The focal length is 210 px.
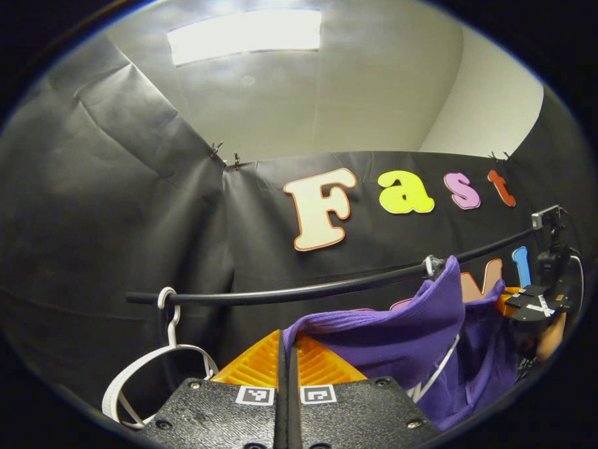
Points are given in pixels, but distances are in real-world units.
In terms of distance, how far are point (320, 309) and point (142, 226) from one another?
0.49 metres

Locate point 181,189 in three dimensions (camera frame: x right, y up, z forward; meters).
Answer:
(-0.317, 0.112, 0.499)

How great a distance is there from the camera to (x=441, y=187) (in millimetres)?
715

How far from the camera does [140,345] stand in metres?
0.21

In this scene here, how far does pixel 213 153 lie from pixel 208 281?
60.2 cm

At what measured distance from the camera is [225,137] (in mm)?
1817

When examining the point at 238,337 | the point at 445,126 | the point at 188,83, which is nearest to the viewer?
the point at 238,337

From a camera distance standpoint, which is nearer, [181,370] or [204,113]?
[181,370]

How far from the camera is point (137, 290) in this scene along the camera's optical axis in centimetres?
26.6

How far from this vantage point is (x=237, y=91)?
1366mm

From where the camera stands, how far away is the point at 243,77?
4.087 feet

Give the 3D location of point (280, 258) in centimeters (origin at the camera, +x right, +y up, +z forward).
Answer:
(-5.4, -11.5, 61.5)

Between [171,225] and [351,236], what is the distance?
0.50 metres

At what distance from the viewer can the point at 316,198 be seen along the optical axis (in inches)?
28.16

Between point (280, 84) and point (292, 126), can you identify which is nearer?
point (280, 84)

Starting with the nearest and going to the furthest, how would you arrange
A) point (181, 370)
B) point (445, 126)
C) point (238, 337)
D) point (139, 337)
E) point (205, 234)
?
1. point (139, 337)
2. point (181, 370)
3. point (238, 337)
4. point (205, 234)
5. point (445, 126)

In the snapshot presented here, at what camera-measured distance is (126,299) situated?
0.18 m

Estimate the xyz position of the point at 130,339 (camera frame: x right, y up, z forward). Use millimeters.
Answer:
(-267, -207, 201)

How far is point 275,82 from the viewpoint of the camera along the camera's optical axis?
1327 millimetres

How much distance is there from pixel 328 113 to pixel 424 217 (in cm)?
152.3

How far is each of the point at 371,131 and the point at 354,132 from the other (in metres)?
0.18

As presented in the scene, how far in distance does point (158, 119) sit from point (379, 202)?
0.77 m

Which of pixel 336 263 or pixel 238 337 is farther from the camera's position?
pixel 336 263
